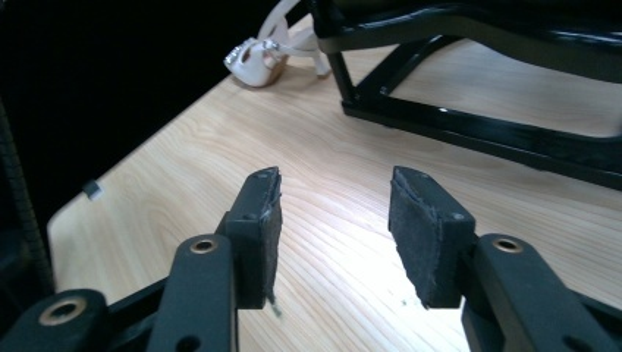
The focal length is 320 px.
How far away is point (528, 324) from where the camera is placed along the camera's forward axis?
49mm

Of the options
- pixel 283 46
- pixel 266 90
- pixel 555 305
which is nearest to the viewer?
pixel 555 305

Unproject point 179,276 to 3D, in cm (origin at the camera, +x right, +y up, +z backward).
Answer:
(-2.5, -1.9, -6.1)

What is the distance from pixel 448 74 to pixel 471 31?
0.486 feet

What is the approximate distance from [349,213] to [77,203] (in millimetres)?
435

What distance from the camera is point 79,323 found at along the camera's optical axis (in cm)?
5.2

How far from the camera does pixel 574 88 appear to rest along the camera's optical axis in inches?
10.27

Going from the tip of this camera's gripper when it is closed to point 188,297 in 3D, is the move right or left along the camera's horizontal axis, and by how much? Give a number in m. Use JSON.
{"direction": "left", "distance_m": 0.030}

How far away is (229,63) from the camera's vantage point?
0.509 meters

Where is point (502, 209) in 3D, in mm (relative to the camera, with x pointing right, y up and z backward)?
(132, -23, -217)

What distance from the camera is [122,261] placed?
1.113ft

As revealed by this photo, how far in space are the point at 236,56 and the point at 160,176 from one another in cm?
22.1

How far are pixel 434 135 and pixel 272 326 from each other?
20.5cm

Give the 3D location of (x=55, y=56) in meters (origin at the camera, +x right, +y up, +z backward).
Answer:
(-0.464, 0.217, -0.576)

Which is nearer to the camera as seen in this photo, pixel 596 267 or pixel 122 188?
pixel 596 267

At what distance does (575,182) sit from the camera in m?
0.210

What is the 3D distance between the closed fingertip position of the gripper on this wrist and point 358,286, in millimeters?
131

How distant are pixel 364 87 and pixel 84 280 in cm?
37.2

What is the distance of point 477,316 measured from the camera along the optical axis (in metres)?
0.069

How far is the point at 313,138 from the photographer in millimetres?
353

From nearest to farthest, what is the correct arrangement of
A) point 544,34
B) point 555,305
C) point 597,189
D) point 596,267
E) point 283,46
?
point 555,305, point 544,34, point 596,267, point 597,189, point 283,46

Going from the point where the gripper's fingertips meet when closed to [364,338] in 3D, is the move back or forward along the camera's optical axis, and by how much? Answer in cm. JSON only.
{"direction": "forward", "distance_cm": 8.5}

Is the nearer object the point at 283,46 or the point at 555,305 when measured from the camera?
the point at 555,305

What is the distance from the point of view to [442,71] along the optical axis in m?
0.343

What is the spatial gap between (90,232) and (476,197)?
439 mm

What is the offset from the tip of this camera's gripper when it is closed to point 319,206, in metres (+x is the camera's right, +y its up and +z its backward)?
(-0.001, -0.020, -0.171)
